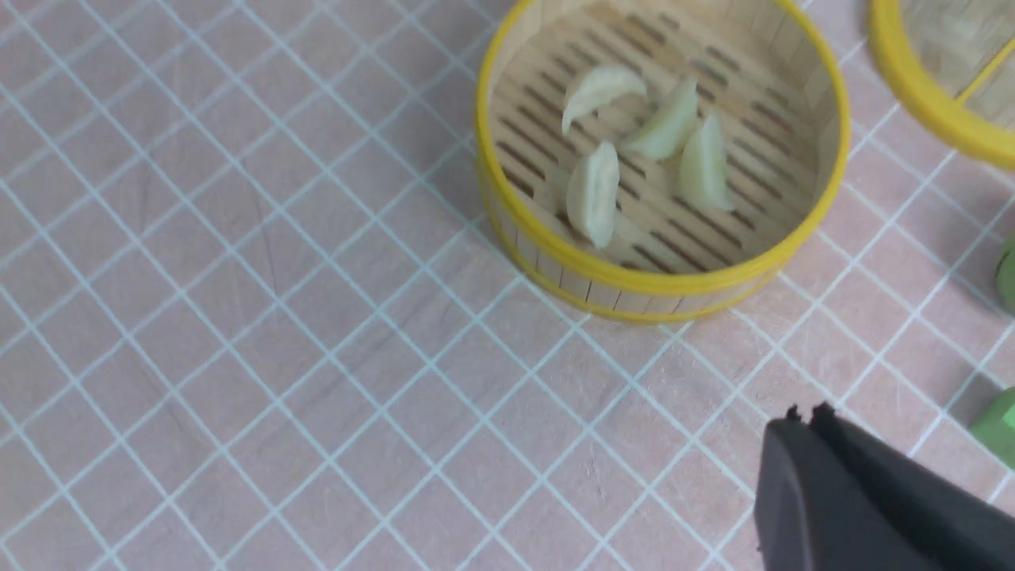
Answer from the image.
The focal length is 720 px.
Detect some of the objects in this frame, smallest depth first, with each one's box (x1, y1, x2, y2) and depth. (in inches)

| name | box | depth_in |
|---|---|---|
| white dumpling | [565, 142, 620, 249] | 16.5 |
| white dumpling | [561, 64, 648, 136] | 17.7 |
| round bamboo steamer basket | [476, 0, 850, 322] | 18.5 |
| yellow round steamer lid | [869, 0, 1015, 170] | 19.1 |

